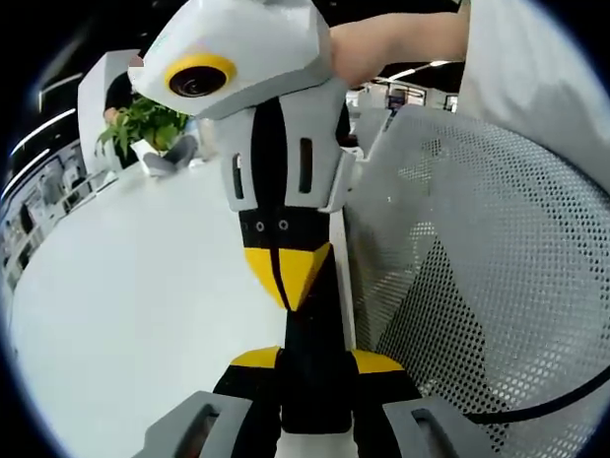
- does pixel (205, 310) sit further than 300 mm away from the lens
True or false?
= False.
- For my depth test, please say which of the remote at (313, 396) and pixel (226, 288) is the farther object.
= pixel (226, 288)
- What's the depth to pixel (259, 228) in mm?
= 113
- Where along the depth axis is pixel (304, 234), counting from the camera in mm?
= 102
